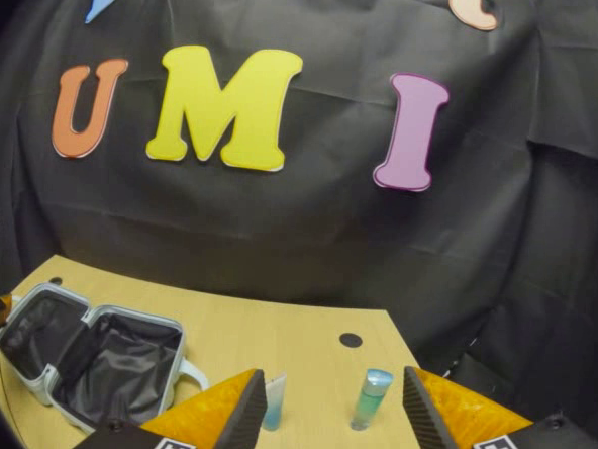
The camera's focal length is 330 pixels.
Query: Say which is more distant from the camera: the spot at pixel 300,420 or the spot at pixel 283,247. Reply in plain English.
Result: The spot at pixel 283,247 is the farther one.
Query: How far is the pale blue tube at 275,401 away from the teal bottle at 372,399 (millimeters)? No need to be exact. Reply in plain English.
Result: Looks like 145mm.
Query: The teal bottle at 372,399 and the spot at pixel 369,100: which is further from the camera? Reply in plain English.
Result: That's the spot at pixel 369,100.
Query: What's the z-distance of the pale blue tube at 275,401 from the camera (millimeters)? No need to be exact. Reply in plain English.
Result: I'd estimate 405mm.
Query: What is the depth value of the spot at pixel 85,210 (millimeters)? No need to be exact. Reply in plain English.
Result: 802mm or so.
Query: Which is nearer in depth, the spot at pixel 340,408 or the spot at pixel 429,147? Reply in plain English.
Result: The spot at pixel 340,408 sits closer.
